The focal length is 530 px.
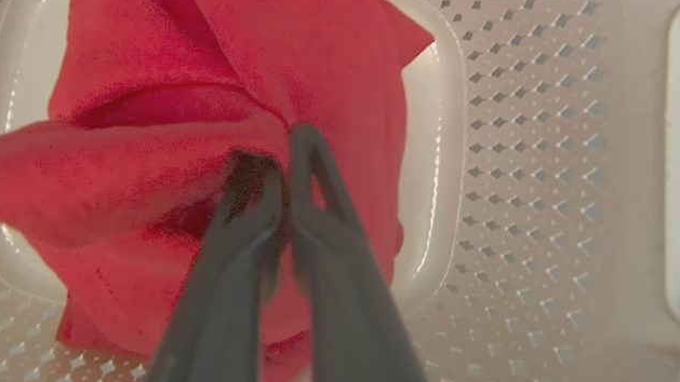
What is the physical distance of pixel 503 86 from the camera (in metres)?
0.261

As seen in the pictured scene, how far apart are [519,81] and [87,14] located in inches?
7.45

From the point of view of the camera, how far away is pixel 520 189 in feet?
0.812

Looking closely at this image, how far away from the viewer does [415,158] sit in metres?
0.294

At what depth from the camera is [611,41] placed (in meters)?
0.198

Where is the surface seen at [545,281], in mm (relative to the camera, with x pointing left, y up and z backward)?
(-81, -35, -224)

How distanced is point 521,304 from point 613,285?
0.153 ft

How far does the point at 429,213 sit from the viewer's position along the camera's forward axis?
30.1 centimetres

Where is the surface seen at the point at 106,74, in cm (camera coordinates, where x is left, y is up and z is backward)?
(6.3, 3.1, -13.6)

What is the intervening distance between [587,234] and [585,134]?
0.039 metres

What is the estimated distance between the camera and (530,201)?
0.791ft

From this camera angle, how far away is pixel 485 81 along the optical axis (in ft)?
0.898

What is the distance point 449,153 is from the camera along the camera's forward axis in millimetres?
299

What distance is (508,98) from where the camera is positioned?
25.9 centimetres

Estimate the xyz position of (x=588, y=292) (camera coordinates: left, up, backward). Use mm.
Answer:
(-87, -35, -202)

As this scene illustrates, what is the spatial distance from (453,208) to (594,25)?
0.408 ft
